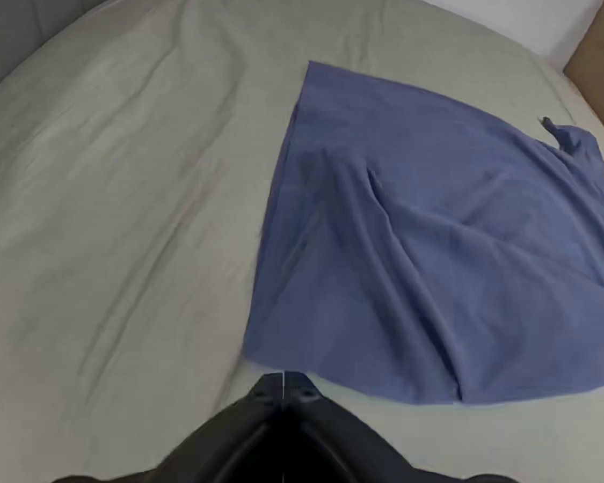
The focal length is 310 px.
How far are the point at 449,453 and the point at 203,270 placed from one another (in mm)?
203

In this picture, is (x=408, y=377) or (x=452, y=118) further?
(x=452, y=118)

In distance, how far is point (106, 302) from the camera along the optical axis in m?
0.166

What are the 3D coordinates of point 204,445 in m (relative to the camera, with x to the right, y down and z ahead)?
(-0.024, 0.051, 0.063)

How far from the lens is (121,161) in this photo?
22.4 cm

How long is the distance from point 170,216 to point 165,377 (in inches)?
4.38

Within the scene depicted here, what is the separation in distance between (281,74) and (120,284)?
27.7 centimetres

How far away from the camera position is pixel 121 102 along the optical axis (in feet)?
0.859

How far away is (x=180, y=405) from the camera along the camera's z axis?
0.145 m

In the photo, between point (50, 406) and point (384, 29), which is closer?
point (50, 406)

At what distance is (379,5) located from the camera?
0.549m

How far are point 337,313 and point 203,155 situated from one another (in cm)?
16.3

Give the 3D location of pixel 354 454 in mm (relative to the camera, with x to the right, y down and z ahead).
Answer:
(13, 50, 60)

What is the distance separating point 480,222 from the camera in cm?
25.0

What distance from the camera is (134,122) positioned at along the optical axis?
249 millimetres

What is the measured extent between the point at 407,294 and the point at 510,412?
127mm

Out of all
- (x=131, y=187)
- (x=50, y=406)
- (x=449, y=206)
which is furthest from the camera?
(x=449, y=206)

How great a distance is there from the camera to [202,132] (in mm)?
250

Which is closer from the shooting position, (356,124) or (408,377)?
(408,377)

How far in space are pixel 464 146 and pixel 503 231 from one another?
11.1 cm

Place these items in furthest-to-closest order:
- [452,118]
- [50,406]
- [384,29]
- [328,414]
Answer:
[384,29] → [452,118] → [50,406] → [328,414]

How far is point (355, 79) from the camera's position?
1.091 feet

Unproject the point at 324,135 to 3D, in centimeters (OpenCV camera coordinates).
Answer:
(2.1, -9.7, 26.9)
